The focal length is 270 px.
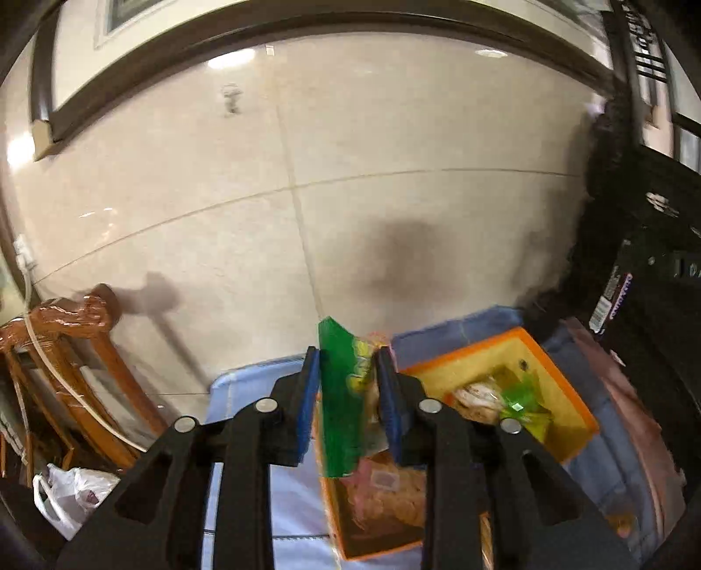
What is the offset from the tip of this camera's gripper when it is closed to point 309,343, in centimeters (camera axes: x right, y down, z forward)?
(-6.8, 6.6, 36.9)

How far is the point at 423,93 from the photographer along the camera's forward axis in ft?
0.87

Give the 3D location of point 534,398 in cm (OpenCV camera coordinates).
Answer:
(29.0, 16.8, 31.6)

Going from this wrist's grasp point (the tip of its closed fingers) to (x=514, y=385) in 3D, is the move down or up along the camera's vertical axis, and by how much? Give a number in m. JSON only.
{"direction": "down", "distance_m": 0.115}

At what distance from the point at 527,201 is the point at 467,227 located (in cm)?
12.9

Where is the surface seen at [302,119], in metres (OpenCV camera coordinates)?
(-0.053, -0.205, 0.276)

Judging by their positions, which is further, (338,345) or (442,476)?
(338,345)

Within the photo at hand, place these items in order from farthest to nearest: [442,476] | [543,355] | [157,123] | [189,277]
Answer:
[189,277] > [543,355] > [157,123] > [442,476]

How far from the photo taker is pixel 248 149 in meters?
0.29

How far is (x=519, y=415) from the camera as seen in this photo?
0.960 feet

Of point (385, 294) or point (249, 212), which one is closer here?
point (249, 212)

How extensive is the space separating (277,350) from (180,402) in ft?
1.30

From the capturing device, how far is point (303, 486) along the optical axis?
0.31m

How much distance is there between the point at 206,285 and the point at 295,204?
0.20m

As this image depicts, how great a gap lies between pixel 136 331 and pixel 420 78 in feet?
2.19

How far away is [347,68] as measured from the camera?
242 millimetres

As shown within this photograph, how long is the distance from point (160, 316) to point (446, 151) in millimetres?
554

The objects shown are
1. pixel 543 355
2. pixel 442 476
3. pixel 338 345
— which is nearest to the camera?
pixel 442 476

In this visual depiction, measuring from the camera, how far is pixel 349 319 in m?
0.48

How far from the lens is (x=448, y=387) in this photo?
391mm

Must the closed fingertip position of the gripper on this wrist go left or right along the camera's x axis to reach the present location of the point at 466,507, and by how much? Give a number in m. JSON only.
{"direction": "right", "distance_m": 0.025}

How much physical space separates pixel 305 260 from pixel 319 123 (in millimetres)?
195

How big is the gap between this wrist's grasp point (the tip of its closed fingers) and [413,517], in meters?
0.24

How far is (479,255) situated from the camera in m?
0.42

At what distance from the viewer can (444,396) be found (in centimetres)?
38.2

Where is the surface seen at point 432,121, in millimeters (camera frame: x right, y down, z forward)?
(112, -219, 290)

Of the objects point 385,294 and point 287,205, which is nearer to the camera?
point 287,205
